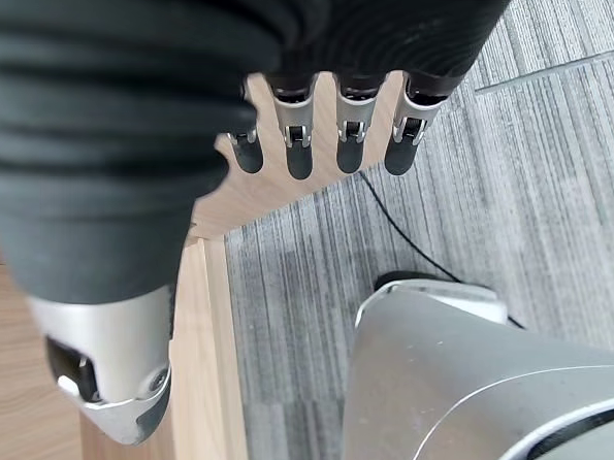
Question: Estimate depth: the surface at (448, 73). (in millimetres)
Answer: 101 mm.

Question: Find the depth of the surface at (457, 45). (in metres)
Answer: 0.082 m.

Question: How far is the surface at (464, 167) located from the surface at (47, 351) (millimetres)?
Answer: 608 mm.

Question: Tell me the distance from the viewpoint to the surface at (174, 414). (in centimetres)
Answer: 57.7 cm.

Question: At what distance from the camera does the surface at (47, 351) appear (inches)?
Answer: 2.8 in.

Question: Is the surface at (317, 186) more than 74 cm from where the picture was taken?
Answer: No.

